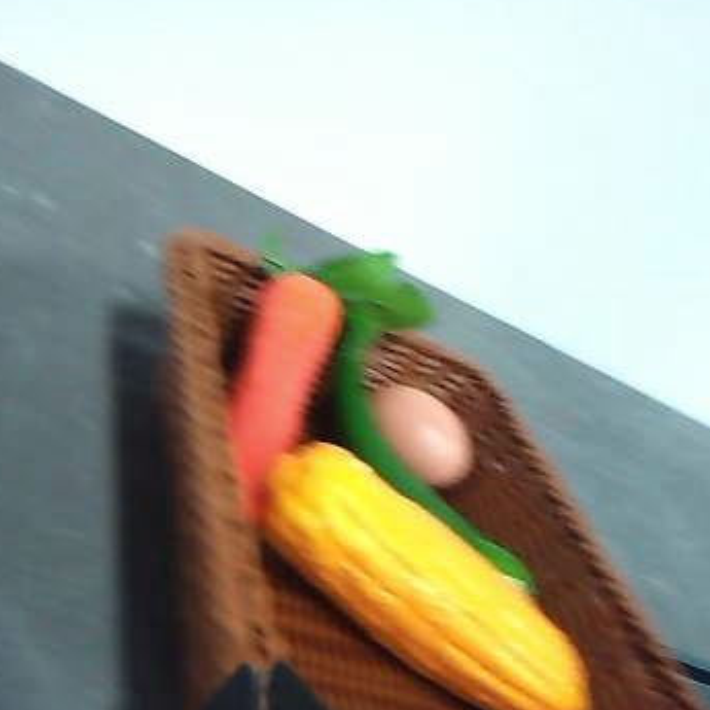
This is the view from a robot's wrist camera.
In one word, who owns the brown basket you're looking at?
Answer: Unknown
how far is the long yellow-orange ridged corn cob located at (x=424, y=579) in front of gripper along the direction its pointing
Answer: 17.6 centimetres ahead.
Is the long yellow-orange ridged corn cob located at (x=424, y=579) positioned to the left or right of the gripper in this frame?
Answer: right
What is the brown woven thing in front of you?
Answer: It's a basket.
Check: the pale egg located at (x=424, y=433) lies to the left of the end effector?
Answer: no
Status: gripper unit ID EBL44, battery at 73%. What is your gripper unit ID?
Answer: My gripper unit ID is EBL44.
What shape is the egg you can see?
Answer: Oval, rounded at the ends
